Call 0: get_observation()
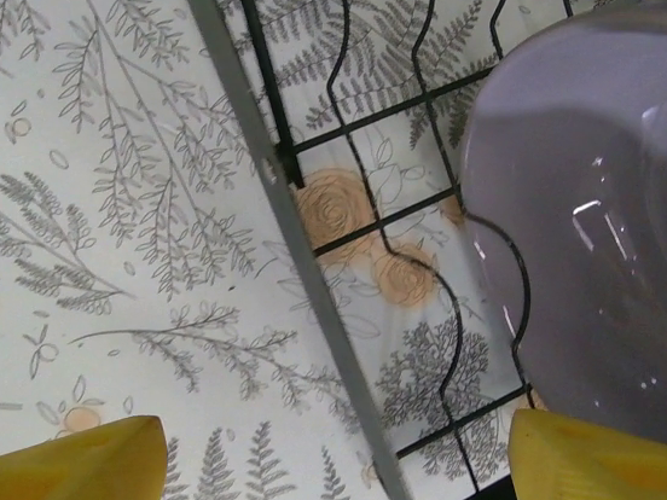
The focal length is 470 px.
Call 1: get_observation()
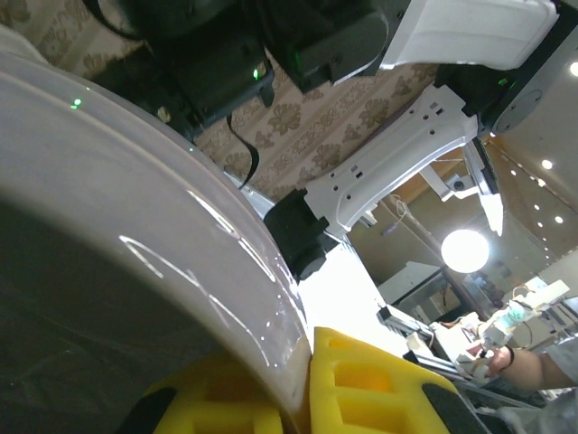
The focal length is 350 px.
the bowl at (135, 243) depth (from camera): 50 mm
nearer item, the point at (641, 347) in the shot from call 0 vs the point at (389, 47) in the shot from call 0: the point at (641, 347) in the shot from call 0
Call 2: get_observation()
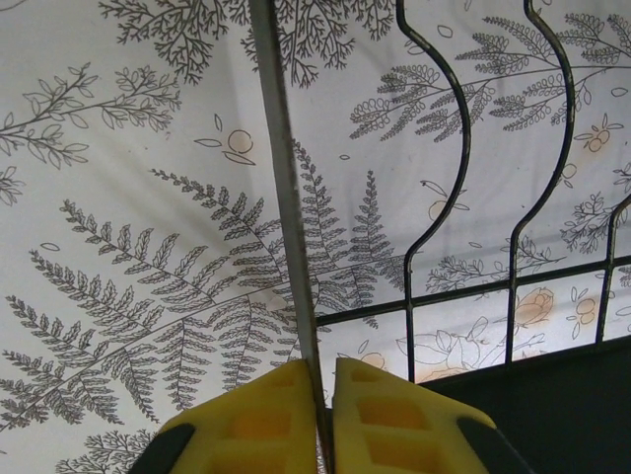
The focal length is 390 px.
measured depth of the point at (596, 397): 124 mm
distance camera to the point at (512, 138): 134 mm
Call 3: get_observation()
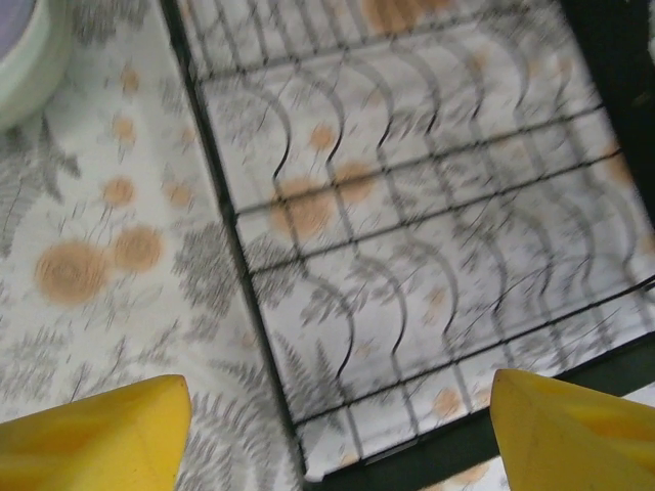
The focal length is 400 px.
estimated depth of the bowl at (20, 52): 195 mm
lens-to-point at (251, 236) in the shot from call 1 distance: 71 mm
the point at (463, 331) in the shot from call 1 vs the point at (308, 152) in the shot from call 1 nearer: the point at (308, 152) in the shot from call 1
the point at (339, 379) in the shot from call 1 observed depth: 71 mm
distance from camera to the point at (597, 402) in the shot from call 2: 123 mm
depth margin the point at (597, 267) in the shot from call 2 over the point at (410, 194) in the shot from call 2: 26 mm
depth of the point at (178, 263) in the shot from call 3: 253 mm
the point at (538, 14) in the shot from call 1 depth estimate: 278 mm
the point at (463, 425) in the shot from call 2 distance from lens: 62 mm
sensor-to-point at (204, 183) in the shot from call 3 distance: 263 mm
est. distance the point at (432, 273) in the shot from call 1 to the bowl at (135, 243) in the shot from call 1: 3363 mm
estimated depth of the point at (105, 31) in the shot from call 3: 270 mm
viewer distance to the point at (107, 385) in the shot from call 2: 138 mm
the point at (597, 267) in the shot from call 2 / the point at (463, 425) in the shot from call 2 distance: 137 mm
